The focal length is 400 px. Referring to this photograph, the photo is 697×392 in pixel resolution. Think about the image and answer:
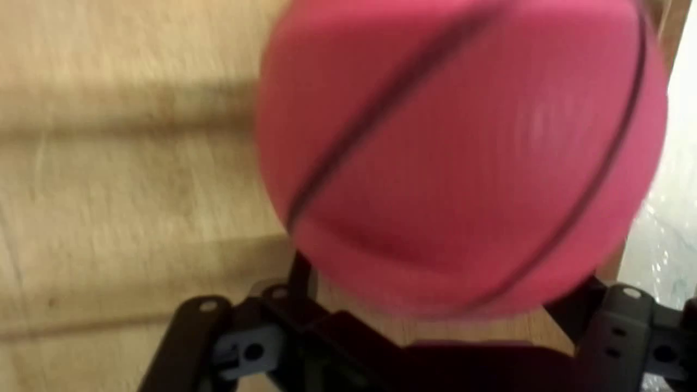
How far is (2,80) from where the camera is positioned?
0.15 m

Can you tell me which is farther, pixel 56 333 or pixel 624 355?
pixel 56 333

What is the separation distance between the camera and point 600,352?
8.5 centimetres

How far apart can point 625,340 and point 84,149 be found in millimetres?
188

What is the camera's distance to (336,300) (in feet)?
0.62

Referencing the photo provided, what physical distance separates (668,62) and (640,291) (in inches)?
4.83

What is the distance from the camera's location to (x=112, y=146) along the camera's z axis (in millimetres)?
161

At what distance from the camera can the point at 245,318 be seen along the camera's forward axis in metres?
0.11

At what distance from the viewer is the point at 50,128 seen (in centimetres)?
15.5

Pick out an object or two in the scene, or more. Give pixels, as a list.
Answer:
- ball (463, 152)

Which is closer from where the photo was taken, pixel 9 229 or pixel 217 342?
pixel 217 342

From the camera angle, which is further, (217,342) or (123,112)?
(123,112)

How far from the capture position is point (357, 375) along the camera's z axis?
81 mm

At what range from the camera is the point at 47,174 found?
6.18 inches

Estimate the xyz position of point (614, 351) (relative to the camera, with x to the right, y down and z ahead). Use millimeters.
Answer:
(57, 33, 86)

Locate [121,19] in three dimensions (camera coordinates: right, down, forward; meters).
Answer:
(-0.089, -0.070, 0.156)

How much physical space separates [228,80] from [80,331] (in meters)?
0.12

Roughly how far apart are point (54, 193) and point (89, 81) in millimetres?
46
